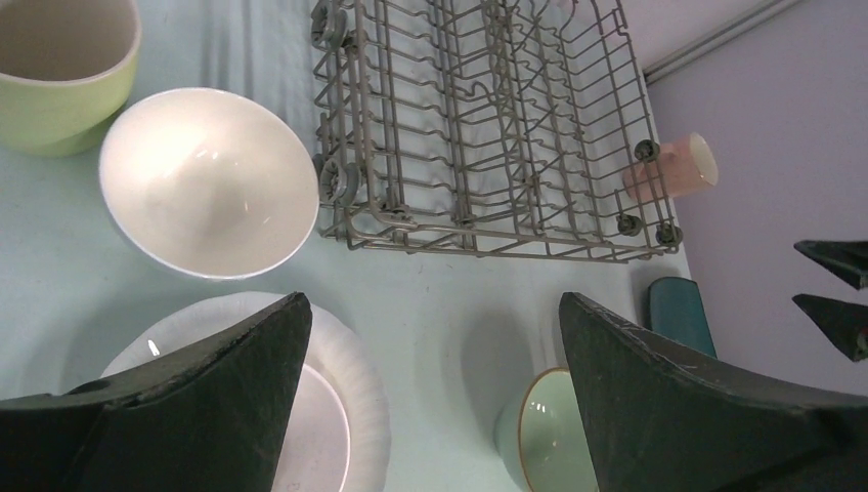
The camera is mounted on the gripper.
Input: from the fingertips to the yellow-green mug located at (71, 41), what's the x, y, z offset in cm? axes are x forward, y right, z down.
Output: [8.7, -19.6, -12.9]
